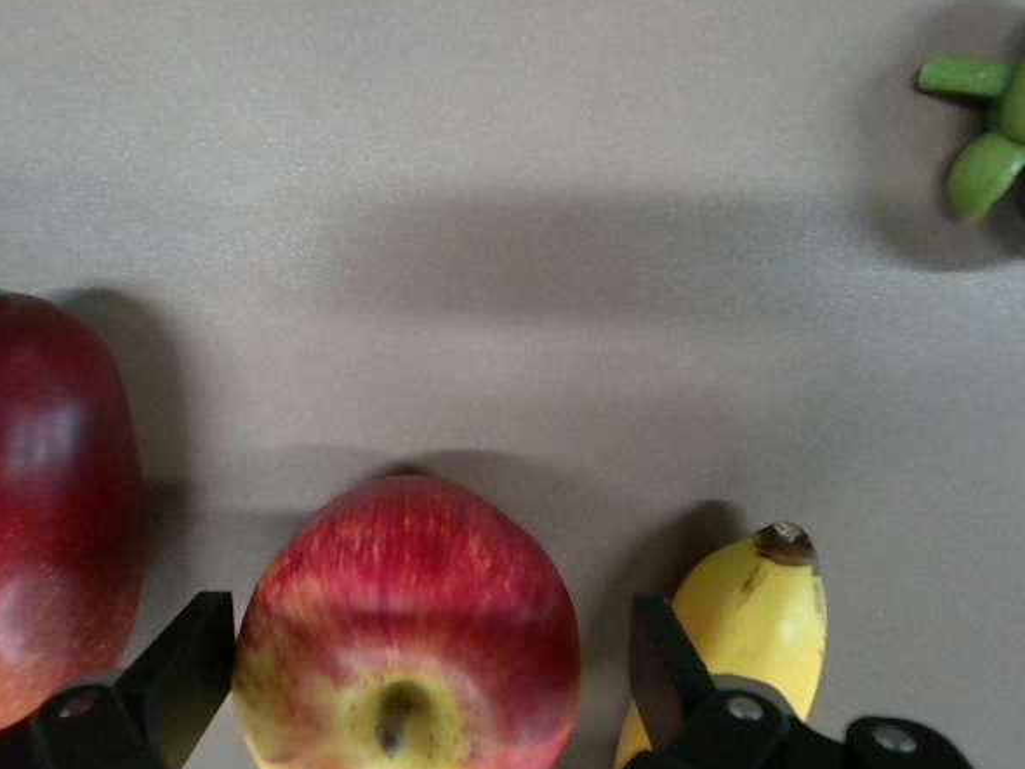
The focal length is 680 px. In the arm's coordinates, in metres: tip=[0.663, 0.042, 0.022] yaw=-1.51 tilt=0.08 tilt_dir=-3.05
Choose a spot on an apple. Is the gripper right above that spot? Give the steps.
Apple: pixel (409, 650)
Going straight down, the gripper lands at: (432, 631)
Offset right in the image ≈ -0.002 m
Offset up in the image ≈ 0.017 m, after correcting for the viewing angle (in raw pixels, the point is below the landing spot)
Image right, in the arm's axes = (cos(yaw), sin(yaw)) = (cos(-1.51), sin(-1.51)) = (0.061, -0.998)
Image up, in the arm's axes = (-sin(yaw), cos(yaw)) = (0.998, 0.061)
Move = offset right · image right + offset up · image up = -0.002 · (0.061, -0.998) + 0.017 · (0.998, 0.061) = (0.017, 0.003) m
Target = tip + move = (0.663, 0.042) + (0.017, 0.003) = (0.680, 0.045) m
Length of the move = √(0.017² + 0.003²) = 0.017 m
Lined up (within 0.02 m)? 0.017 < 0.02, so yes
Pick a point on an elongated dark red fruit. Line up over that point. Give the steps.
Elongated dark red fruit: pixel (18, 509)
Going straight down, the gripper lands at: (432, 631)
Offset right in the image ≈ -0.081 m
Offset up in the image ≈ 0.041 m
Image right, in the arm's axes = (cos(yaw), sin(yaw)) = (cos(-1.51), sin(-1.51)) = (0.061, -0.998)
Image up, in the arm's axes = (-sin(yaw), cos(yaw)) = (0.998, 0.061)
Move = offset right · image right + offset up · image up = -0.081 · (0.061, -0.998) + 0.041 · (0.998, 0.061) = (0.036, 0.083) m
Target = tip + move = (0.663, 0.042) + (0.036, 0.083) = (0.699, 0.125) m
Length of the move = √(0.036² + 0.083²) = 0.090 m
Already lined up (within 0.02 m)? 0.090 ≥ 0.02, so no
